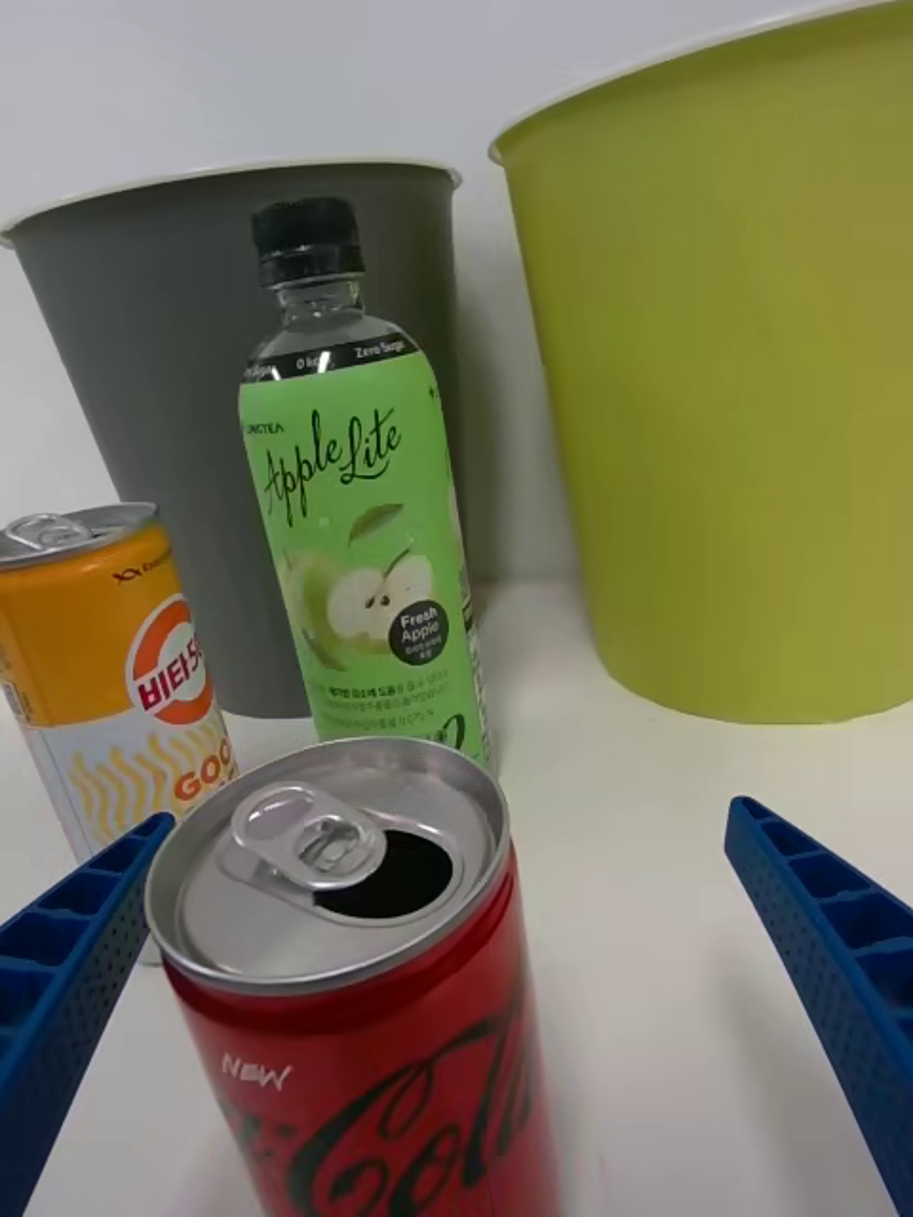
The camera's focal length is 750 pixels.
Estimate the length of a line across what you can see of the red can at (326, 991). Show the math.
Real size ≈ 4.6 cm
Opposite edges: (184, 1009), (525, 968)
Size in the image = √((525 − 184)² + (1009 − 968)²) = 343 px
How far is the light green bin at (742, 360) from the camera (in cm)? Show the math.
Real size ≈ 22.7 cm
Opposite edges: (701, 50), (701, 715)
Size in the image = 715 − 50 = 665 px
Distance from the camera = focal length × real size ÷ size in the image = 750 × 22.7 ÷ 665 = 25.6 cm
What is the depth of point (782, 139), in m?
0.204
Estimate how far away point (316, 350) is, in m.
0.210
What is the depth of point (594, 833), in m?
0.255
